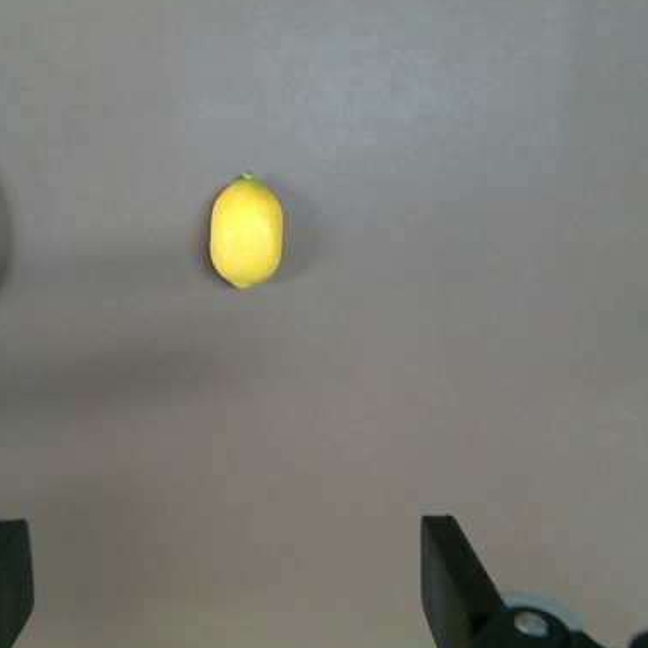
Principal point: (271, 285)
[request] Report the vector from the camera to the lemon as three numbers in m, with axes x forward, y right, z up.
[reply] 0.523, -0.020, 0.053
